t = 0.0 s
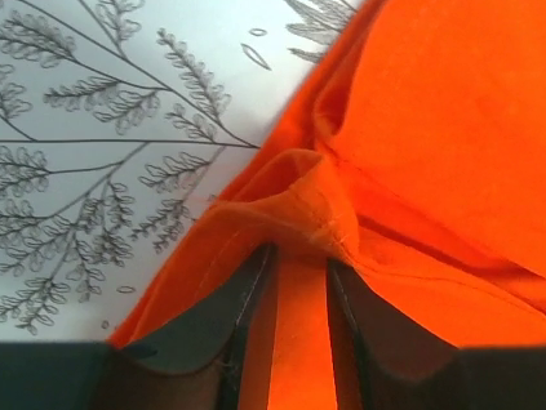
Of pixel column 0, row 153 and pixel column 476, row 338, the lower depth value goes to pixel column 0, row 153.
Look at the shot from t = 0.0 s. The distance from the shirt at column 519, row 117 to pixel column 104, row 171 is 0.13 metres.
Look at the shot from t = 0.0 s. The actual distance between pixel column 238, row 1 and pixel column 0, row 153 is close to 0.07 metres.
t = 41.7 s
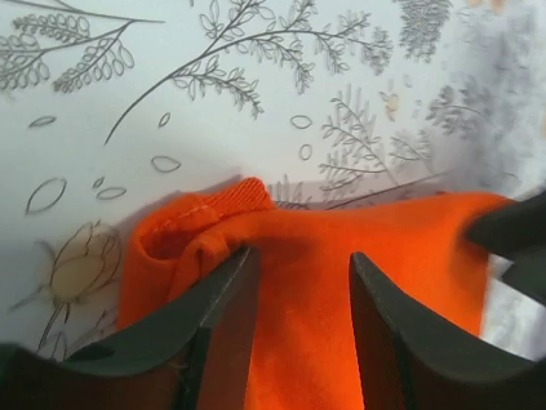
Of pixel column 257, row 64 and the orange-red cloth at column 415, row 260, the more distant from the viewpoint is the orange-red cloth at column 415, row 260.
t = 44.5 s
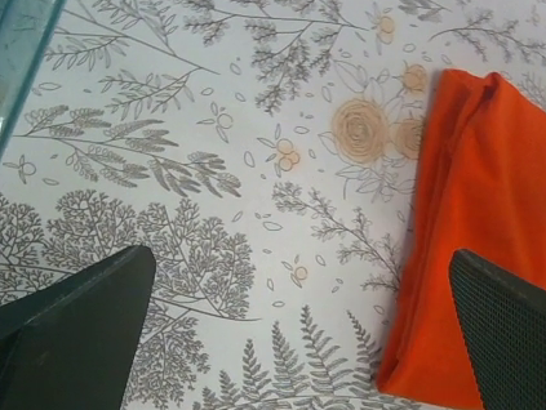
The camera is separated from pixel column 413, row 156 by 0.32 metres.
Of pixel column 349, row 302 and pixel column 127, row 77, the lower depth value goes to pixel column 127, row 77.
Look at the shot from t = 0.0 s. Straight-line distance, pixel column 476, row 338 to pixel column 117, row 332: 0.14 metres.
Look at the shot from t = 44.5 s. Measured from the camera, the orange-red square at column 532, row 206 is 0.32 metres away.
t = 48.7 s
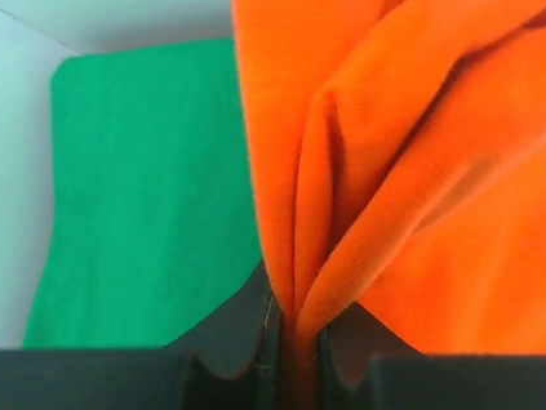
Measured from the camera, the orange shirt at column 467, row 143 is 0.13 metres away.
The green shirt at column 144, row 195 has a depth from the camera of 0.28 metres.
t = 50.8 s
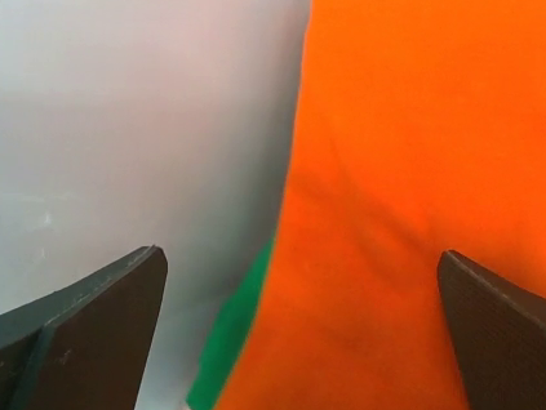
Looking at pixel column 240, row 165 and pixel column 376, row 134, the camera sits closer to pixel column 376, row 134.
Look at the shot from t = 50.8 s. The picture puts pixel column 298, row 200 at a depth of 0.17 metres.
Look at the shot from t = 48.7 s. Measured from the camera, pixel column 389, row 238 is 0.12 metres away.
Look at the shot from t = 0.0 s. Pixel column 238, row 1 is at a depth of 0.12 metres.
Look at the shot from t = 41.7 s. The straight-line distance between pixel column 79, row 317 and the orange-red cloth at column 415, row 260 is 0.13 metres.
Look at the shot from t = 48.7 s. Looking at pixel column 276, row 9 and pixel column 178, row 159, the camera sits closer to pixel column 276, row 9.
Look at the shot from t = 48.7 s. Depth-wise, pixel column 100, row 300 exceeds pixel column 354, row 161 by 0.17 metres.
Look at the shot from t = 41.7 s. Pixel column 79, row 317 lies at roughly 0.12 metres from the camera.
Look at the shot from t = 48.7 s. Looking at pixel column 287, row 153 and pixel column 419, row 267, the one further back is pixel column 419, row 267.
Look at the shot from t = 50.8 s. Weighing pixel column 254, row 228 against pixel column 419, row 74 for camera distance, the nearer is pixel column 419, row 74.
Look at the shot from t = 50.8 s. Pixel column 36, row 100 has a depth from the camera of 0.14 metres.
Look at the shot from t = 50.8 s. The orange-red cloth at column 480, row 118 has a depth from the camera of 0.14 metres.
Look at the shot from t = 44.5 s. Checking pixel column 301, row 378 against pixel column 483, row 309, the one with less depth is pixel column 483, row 309.
